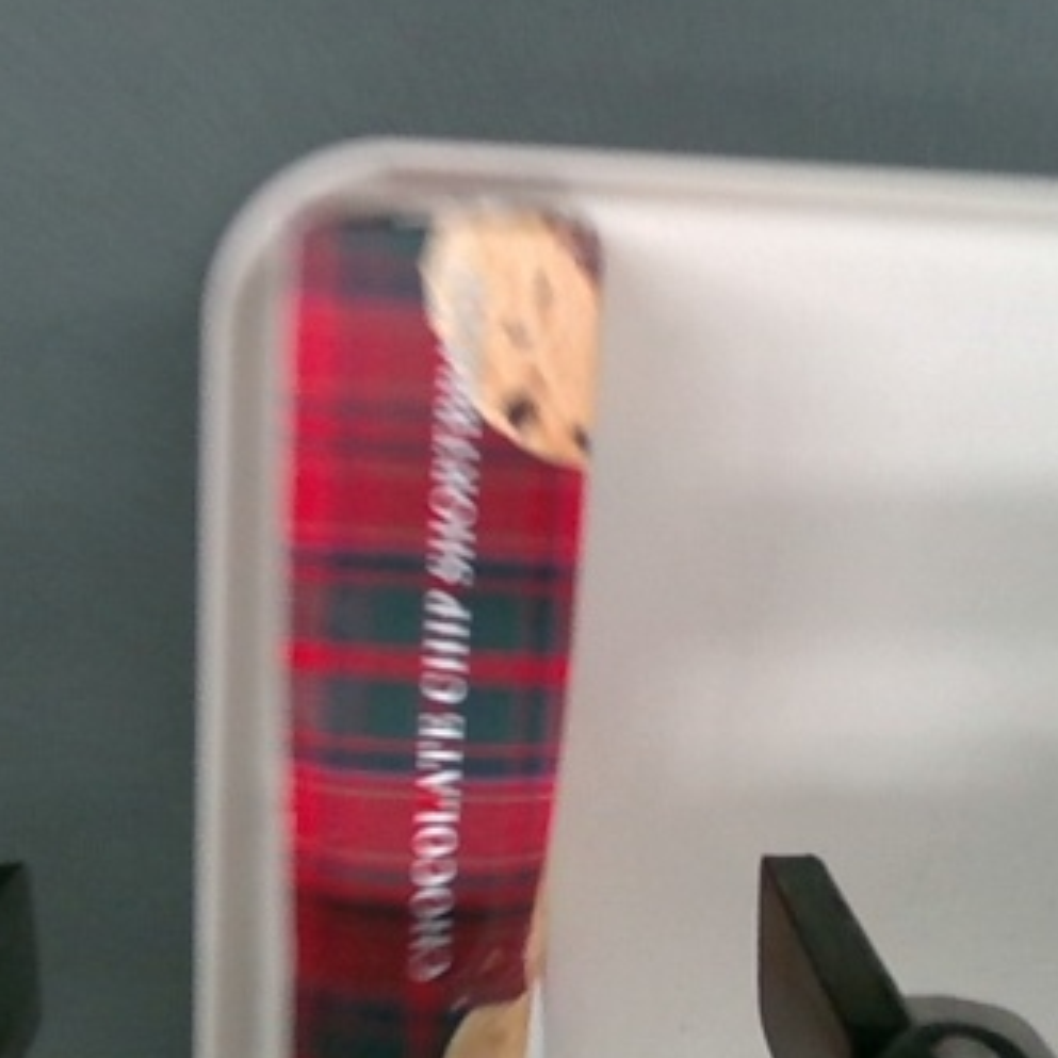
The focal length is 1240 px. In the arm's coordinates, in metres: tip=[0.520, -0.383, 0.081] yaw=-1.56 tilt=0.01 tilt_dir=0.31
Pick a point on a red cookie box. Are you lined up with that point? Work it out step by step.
Red cookie box: at (433, 743)
Spot straight below the gripper: (398, 785)
Offset right in the picture ~ 0.005 m
Offset up in the picture ~ 0.007 m
Picture right, in the arm's axes = (cos(yaw), sin(yaw)) = (cos(-1.56), sin(-1.56)) = (0.011, -1.000)
Picture up, in the arm's axes = (-sin(yaw), cos(yaw)) = (1.000, 0.011)
Move = offset right * picture right + offset up * picture up = 0.005 * (0.011, -1.000) + 0.007 * (1.000, 0.011) = (0.007, -0.005) m
Goal = tip + move = (0.520, -0.383) + (0.007, -0.005) = (0.527, -0.388) m
Length of the move = sqrt(0.007**2 + (-0.005)**2) = 0.009 m
Lined up (within 0.02 m)? 0.009 < 0.02, so yes
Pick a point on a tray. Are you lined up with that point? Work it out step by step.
Tray: at (982, 615)
Spot straight below the gripper: (398, 785)
Offset right in the picture ~ 0.106 m
Offset up in the picture ~ 0.013 m
Picture right, in the arm's axes = (cos(yaw), sin(yaw)) = (cos(-1.56), sin(-1.56)) = (0.011, -1.000)
Picture up, in the arm's axes = (-sin(yaw), cos(yaw)) = (1.000, 0.011)
Move = offset right * picture right + offset up * picture up = 0.106 * (0.011, -1.000) + 0.013 * (1.000, 0.011) = (0.014, -0.106) m
Goal = tip + move = (0.520, -0.383) + (0.014, -0.106) = (0.534, -0.489) m
Length of the move = sqrt(0.014**2 + (-0.106)**2) = 0.107 m
Lined up (within 0.02 m)? 0.107 >= 0.02, so no
